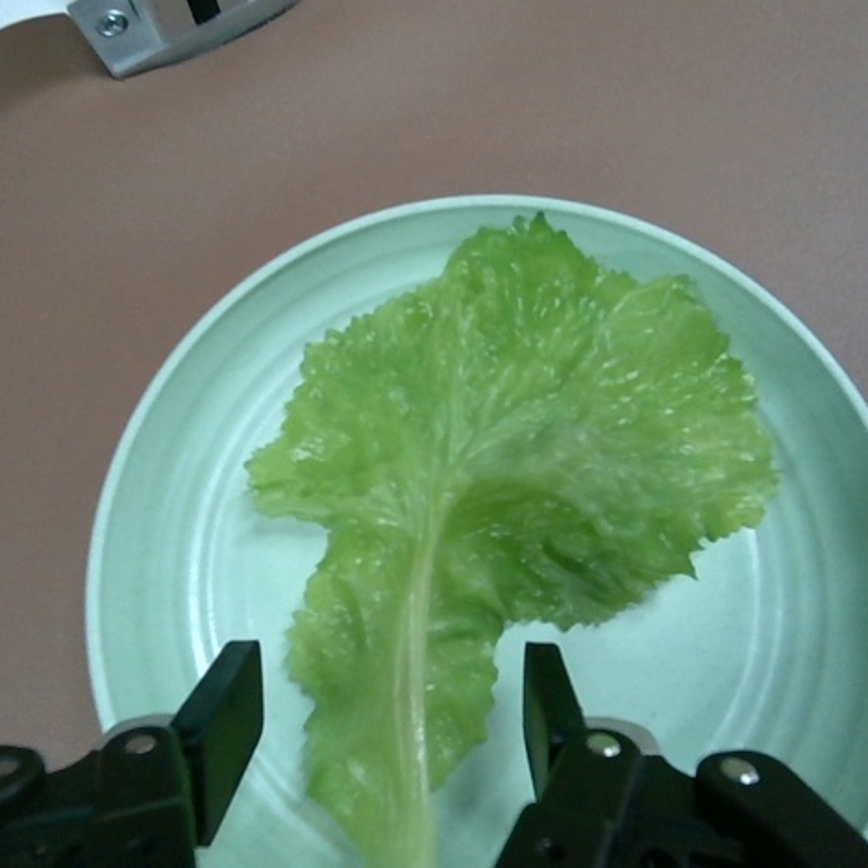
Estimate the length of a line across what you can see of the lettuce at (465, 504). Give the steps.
Physical size ~ 14.4 cm
Endpoints: (295, 680), (682, 280)
Size in the image = sqrt((682 - 295)**2 + (680 - 280)**2) = 557 px
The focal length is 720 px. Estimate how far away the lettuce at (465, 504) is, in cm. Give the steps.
Depth = focal length * physical size / size in the image = 720 * 14.4 / 557 = 18.6 cm
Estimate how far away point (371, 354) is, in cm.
20.6
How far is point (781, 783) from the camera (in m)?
0.104
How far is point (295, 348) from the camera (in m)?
0.207
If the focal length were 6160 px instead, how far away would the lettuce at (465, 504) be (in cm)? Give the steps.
Depth = focal length * physical size / size in the image = 6160 * 14.4 / 557 = 159.3 cm
